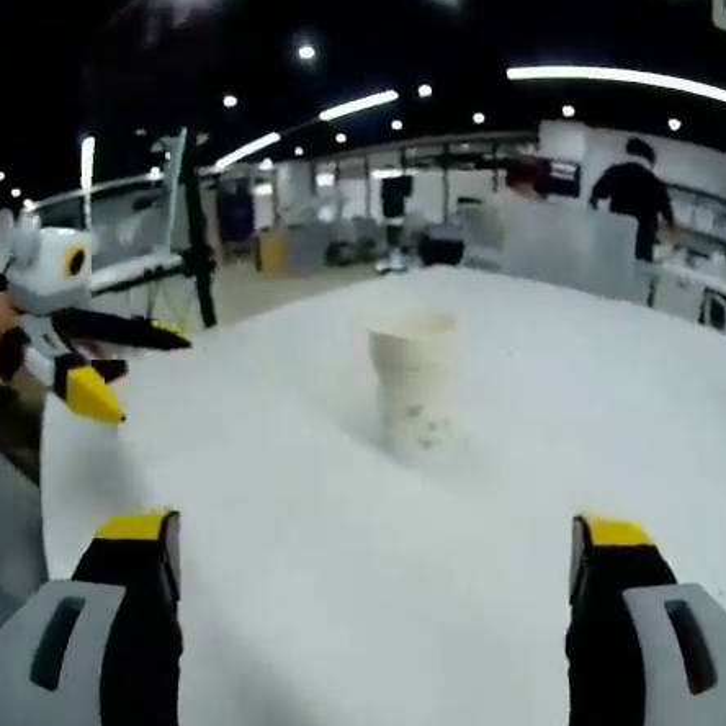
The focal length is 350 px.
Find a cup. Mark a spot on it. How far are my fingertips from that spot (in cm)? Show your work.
Where the fingertips would meet: pixel (399, 506), depth ~ 12.8 cm
Cup: pixel (412, 344), depth ~ 24.4 cm
Forward = object depth - fingertip depth = 24.4 - 12.8 = 11.6 cm
Right of the fingertips ~ 1.9 cm
Down from the fingertips ~ -7.0 cm
Straight-line distance = sqrt(forward**2 + right**2 + down**2) = sqrt(11.6**2 + 1.9**2 + (-7.0)**2) = 13.7 cm
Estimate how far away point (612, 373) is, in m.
0.417
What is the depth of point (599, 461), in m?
0.264
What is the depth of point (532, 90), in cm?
307.2
